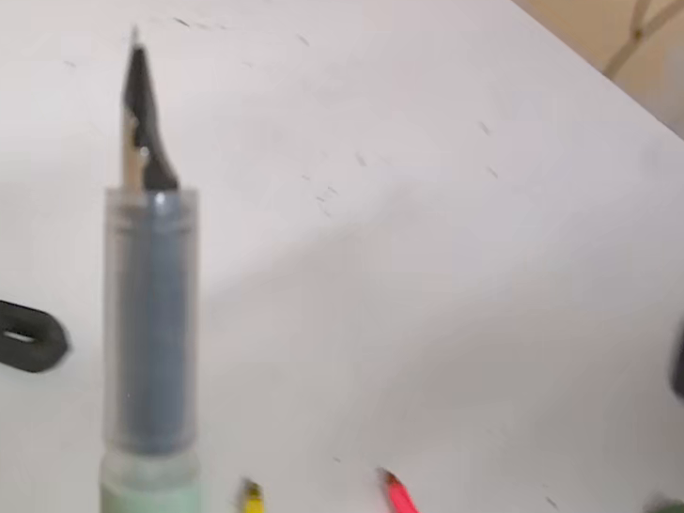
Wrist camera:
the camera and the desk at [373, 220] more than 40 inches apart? no
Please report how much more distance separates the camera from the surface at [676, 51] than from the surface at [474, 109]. 5 inches
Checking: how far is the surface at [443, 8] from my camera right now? 23 inches
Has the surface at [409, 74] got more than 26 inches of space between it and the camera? no
